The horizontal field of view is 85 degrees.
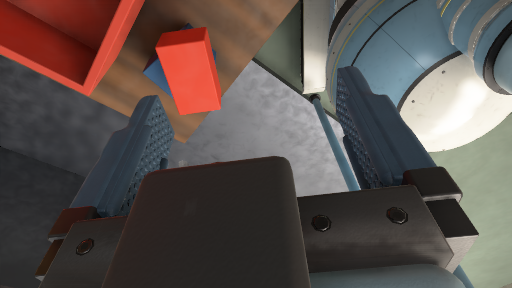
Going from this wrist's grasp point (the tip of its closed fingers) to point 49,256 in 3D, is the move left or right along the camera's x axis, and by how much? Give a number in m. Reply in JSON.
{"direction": "left", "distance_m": 0.059}

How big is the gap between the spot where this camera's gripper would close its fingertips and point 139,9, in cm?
30.2

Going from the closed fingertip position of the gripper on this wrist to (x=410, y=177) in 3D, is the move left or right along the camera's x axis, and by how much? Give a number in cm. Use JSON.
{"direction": "right", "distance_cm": 5.0}

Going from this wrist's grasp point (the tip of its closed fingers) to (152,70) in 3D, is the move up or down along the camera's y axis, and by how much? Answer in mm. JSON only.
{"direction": "up", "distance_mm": 83}

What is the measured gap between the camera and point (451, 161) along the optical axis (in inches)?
75.51

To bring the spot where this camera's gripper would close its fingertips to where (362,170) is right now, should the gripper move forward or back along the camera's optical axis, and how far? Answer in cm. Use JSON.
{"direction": "back", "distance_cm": 3.8}

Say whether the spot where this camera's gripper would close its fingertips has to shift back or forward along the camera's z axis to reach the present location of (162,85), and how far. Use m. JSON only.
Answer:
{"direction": "forward", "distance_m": 0.266}

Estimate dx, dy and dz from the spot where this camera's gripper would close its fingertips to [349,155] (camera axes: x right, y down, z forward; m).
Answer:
(0.047, 0.028, -0.027)

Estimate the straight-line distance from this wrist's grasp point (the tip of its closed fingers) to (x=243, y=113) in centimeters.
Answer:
131.4

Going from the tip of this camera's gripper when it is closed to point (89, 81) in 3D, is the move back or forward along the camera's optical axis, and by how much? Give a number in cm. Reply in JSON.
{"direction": "forward", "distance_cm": 17.3}

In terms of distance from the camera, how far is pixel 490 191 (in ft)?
7.154

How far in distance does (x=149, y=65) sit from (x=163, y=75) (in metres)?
0.023

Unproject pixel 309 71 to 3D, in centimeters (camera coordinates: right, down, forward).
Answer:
(23.7, -32.1, 124.4)

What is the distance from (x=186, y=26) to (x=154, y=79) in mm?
89

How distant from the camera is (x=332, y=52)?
32.42 inches

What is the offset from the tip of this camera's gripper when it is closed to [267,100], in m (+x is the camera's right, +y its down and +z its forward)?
(0.062, -0.197, 1.265)

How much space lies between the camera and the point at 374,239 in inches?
2.48

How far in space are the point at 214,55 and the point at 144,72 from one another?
105 millimetres

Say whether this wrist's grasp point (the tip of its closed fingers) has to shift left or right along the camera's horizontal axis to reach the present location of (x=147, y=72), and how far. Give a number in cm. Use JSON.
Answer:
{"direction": "left", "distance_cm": 15.3}

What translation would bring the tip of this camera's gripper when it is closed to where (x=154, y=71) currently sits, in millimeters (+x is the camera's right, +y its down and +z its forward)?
(-143, -82, 250)
